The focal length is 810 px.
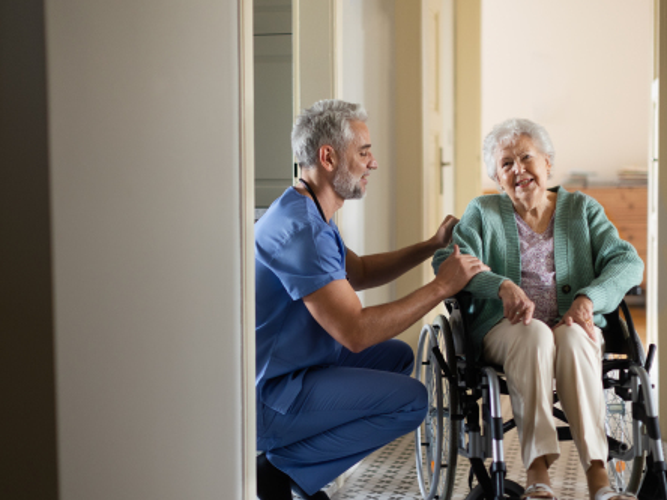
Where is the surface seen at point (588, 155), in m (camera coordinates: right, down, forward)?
(2.17, -0.81, 6.85)

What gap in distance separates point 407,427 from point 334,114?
0.94m

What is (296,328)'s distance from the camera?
227 centimetres

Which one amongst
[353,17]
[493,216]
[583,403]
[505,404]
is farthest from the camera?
[505,404]

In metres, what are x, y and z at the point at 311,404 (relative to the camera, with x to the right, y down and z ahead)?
(-0.06, 0.43, 2.24)

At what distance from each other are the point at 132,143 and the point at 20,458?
0.50m

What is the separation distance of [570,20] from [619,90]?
0.73 metres

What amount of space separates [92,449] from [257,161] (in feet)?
8.79

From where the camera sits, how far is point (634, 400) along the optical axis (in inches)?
82.5

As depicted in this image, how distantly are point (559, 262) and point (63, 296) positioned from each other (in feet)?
5.44

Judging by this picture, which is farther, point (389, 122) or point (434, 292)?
point (389, 122)

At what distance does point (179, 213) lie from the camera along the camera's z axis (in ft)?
4.79

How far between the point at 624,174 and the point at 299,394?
208 inches

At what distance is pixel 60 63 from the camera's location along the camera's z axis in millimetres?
1098

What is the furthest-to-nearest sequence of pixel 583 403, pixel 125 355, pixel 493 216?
pixel 493 216, pixel 583 403, pixel 125 355

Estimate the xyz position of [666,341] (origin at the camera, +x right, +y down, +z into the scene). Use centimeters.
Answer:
(130, 36, 311)

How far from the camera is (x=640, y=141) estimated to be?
675 centimetres

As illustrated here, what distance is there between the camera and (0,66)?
1.09 metres

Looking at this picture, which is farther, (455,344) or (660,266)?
(660,266)

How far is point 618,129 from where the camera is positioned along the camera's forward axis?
267 inches

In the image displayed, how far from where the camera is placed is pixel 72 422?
3.74 ft

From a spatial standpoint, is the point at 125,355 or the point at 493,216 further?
the point at 493,216

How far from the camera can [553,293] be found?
2.40 meters
